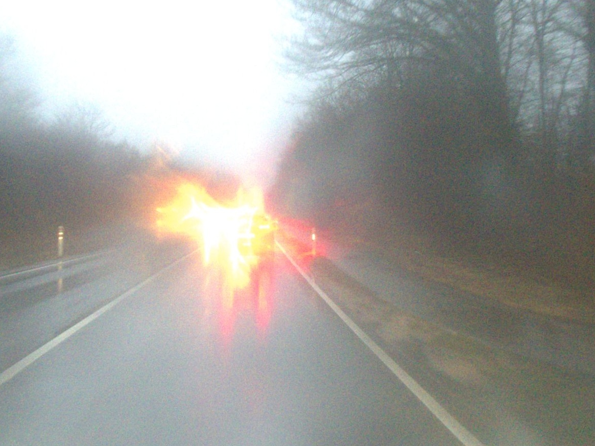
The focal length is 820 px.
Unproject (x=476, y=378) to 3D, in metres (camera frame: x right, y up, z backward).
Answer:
(1.77, -1.47, -8.31)

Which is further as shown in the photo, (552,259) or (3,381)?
(552,259)

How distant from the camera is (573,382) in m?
7.69

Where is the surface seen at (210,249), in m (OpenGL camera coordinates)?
(-2.60, -0.75, -24.53)

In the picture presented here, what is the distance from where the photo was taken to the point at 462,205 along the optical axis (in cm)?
3980

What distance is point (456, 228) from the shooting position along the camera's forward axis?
38.8 meters

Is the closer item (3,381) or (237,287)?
(3,381)

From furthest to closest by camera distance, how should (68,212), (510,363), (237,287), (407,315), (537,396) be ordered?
(68,212) > (237,287) > (407,315) > (510,363) > (537,396)

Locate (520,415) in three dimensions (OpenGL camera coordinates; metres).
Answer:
(1.78, -1.47, -6.74)

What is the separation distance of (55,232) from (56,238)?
208mm

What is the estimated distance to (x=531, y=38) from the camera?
1996 cm

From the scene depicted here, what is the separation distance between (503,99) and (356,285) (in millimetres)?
14680

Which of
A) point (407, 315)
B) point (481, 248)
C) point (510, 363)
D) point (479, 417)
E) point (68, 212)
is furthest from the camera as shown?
point (481, 248)

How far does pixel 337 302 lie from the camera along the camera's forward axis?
14.5 meters

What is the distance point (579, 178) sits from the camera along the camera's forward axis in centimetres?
1843

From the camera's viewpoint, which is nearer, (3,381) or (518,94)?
(3,381)

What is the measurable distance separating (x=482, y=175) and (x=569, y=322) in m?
18.8

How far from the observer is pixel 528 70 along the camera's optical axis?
19422 millimetres

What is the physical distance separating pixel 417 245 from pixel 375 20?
2536 cm

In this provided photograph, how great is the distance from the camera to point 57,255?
2947cm

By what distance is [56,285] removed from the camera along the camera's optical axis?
29483mm

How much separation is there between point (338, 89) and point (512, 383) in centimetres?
2544

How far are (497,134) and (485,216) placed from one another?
290cm
